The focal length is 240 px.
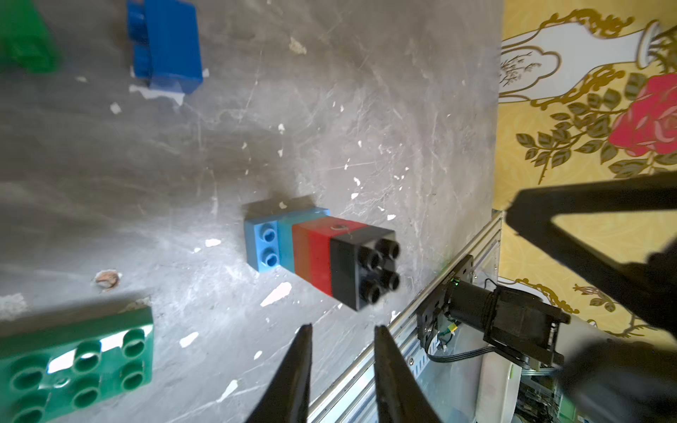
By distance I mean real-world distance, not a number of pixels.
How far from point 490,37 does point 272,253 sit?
0.520 m

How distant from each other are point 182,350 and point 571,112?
2.329ft

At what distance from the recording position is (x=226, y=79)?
149 mm

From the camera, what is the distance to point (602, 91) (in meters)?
0.444

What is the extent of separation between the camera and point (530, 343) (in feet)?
0.998

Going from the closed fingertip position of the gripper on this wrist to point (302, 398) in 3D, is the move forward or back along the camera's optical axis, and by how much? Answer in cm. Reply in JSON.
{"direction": "back", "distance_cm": 1.7}

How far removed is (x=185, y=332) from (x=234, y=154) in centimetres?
11.2

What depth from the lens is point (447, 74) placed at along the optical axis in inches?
13.36

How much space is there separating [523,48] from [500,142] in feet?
0.602

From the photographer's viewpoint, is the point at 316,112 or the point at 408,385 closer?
the point at 408,385

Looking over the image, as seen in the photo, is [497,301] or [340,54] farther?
[497,301]

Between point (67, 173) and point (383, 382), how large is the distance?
0.525 feet

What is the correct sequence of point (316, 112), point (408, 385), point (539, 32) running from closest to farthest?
point (408, 385), point (316, 112), point (539, 32)

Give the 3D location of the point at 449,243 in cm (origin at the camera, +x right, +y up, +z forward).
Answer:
(19.4, -6.3, 41.9)

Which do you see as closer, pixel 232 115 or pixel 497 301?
pixel 232 115

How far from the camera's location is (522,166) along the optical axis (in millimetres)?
560

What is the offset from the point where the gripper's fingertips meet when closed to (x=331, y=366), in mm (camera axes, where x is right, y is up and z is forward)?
(-9, -108, 152)

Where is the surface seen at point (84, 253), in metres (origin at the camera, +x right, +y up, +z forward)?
(-0.126, -0.022, 0.116)

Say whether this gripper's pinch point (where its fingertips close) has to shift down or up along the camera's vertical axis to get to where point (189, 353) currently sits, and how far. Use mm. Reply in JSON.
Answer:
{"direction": "down", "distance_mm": 40}

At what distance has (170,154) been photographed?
0.134 meters

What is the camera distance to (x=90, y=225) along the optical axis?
0.116 metres

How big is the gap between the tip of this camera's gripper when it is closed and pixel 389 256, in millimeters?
52

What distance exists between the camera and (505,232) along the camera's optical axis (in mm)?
630

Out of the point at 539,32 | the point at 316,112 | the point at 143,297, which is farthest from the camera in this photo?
the point at 539,32

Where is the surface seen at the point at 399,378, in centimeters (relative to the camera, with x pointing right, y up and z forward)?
(1.7, -4.6, 6.7)

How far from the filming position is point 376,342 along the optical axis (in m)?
0.090

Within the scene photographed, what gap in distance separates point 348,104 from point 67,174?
190mm
